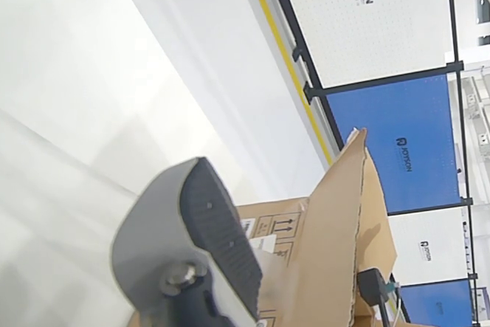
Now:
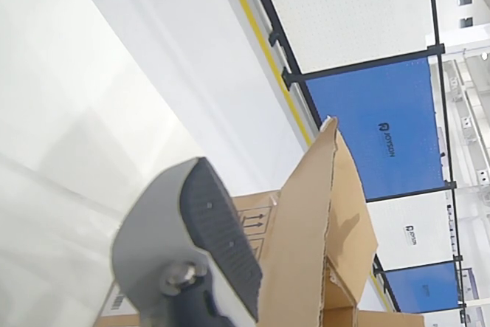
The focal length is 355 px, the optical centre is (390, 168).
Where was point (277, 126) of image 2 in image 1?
[297, 138]
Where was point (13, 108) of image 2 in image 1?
[69, 111]
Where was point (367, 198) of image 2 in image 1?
[387, 210]
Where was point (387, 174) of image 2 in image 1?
[403, 189]
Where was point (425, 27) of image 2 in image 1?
[444, 44]
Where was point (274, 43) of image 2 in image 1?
[297, 58]
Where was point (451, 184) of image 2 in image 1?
[467, 201]
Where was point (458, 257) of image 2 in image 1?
[473, 275]
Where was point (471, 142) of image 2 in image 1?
[488, 159]
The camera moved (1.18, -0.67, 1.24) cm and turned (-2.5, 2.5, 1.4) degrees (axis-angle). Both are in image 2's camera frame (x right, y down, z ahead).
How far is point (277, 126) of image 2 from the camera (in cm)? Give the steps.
Match in image 1: (297, 138)
Lens distortion: small
Without the rotation = (297, 138) rotated by (2.5, -2.5, -1.4) degrees = (279, 124)
Parallax in x = 279 - 277 = 2 px, too small to triangulate
Depth by eye: about 241.0 cm
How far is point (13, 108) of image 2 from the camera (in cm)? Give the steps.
Match in image 1: (69, 111)
Lens distortion: too large to triangulate
Depth by eye: about 26.6 cm
